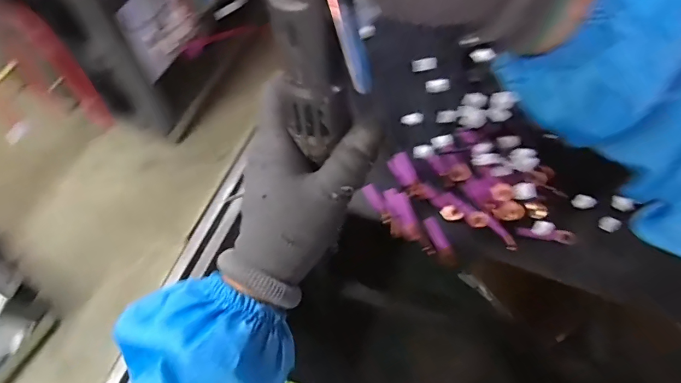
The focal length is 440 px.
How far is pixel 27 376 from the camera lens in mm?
466

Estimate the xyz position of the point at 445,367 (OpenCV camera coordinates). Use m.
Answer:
(0.269, 0.450, 1.122)

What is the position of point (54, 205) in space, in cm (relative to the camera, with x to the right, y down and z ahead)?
(-38.8, 2.0, 59.4)

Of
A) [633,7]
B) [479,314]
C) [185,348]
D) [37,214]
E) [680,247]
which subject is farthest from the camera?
[479,314]

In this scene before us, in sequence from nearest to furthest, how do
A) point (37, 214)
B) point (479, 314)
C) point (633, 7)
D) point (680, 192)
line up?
point (633, 7) → point (680, 192) → point (37, 214) → point (479, 314)

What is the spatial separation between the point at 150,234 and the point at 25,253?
14.6 cm

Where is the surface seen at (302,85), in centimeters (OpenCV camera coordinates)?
(-2.1, -5.9, 24.4)

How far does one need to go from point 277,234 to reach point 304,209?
0.022 metres

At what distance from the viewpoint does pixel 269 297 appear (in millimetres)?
261

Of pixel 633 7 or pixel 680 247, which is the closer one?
pixel 633 7

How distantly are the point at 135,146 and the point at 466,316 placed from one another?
0.890 m

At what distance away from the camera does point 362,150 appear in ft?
0.874

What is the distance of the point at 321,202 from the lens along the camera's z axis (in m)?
0.261

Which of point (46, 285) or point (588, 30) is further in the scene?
point (46, 285)

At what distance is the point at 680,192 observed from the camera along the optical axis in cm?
25.4

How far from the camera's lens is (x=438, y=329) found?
114.5 centimetres

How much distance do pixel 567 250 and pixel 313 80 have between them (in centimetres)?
43.1

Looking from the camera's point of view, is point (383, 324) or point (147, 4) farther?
point (383, 324)

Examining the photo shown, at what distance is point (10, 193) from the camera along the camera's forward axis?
597mm

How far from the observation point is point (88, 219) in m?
0.588

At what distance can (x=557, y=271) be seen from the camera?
53.7 cm
